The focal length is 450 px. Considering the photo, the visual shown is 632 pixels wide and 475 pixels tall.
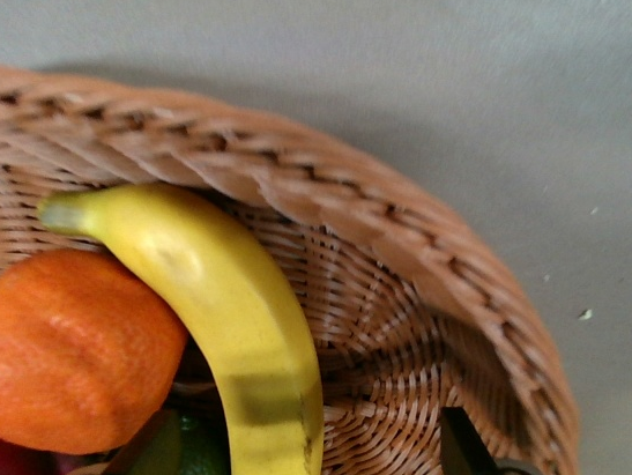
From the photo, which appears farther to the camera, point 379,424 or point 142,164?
point 379,424

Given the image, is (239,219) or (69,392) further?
(239,219)

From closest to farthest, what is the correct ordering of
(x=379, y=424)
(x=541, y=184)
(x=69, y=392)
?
(x=69, y=392) < (x=541, y=184) < (x=379, y=424)

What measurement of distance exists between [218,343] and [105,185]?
7.8 cm

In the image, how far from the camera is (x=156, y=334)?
0.511ft

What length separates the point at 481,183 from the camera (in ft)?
0.580

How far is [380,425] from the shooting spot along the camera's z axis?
197 mm

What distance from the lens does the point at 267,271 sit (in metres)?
0.154

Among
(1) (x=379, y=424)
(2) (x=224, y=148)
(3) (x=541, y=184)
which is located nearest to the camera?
(2) (x=224, y=148)

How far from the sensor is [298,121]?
0.596ft

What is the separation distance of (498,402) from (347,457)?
0.091m

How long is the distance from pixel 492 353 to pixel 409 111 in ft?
0.314

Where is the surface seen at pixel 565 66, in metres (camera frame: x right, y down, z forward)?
(0.091, -0.063, 0.160)

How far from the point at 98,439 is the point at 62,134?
102 mm

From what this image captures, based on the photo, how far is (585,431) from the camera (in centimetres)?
20.3

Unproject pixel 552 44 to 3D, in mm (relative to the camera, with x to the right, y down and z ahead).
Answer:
(86, -70, 159)

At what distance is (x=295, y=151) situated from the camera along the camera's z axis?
11.8 cm

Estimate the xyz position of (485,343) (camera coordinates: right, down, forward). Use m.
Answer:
(0.052, 0.032, 0.132)

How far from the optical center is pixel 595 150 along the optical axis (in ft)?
0.546

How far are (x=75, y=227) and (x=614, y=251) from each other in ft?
0.694

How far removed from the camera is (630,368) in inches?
7.48

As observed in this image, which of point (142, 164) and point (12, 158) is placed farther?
point (12, 158)

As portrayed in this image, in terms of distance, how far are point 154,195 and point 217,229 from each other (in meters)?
0.024
